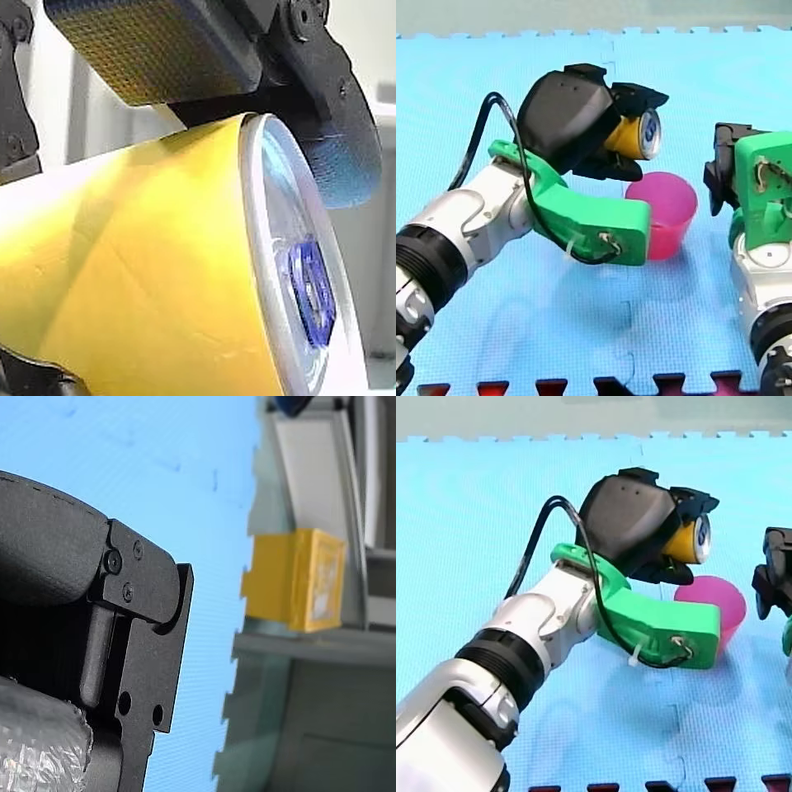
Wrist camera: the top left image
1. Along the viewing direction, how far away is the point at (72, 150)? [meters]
2.650 meters
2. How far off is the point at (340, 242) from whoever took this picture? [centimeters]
250.7 centimeters
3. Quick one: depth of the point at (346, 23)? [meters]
2.458 meters
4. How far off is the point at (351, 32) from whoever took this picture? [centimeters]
246.6 centimeters
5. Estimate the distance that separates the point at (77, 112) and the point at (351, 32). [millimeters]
787 millimeters
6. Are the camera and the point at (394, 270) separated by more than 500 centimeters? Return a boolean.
False
